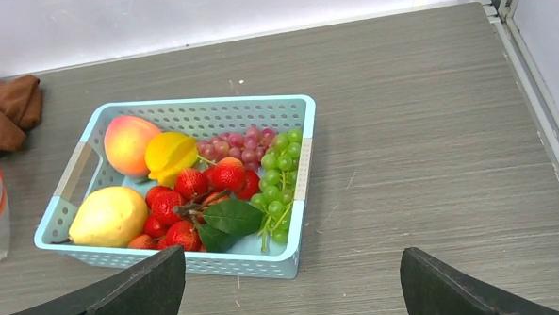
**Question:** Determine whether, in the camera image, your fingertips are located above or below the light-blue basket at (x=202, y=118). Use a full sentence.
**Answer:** The fingertips appear below the light-blue basket at (x=202, y=118) in the camera image.

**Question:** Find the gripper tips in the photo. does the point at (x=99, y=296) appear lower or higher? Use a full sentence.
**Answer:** In the photo, the point at (x=99, y=296) appears lower than the gripper tips.

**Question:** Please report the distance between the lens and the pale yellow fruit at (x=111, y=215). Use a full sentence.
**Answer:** The pale yellow fruit at (x=111, y=215) sits 41.7 centimetres from the camera.

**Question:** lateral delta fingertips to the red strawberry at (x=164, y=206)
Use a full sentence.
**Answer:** The horizontal offset in the image from the tool tip to the red strawberry at (x=164, y=206) is 14.2 centimetres to the left.

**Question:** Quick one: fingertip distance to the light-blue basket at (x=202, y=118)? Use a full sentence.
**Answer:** The distance separating the light-blue basket at (x=202, y=118) from the fingertips is 38.5 centimetres.

